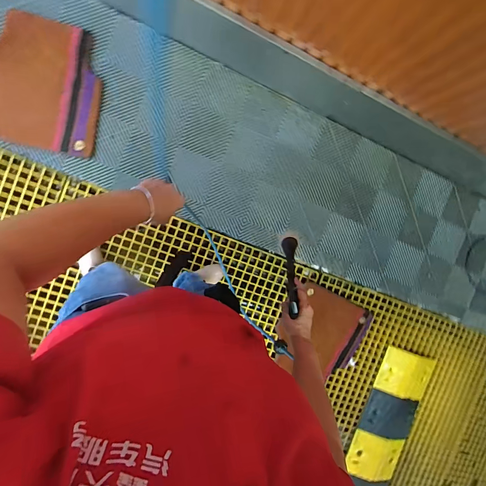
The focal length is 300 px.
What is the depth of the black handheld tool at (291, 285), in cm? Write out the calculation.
Edges: (289, 236), (291, 319)
True span parallel to the image plane: about 20.4 cm
Span in pixels = sqrt((291 - 289)^2 + (319 - 236)^2) = 83 px
Depth = focal length * true span / span in pixels = 300 * 20.4 / 83 = 73.7 cm
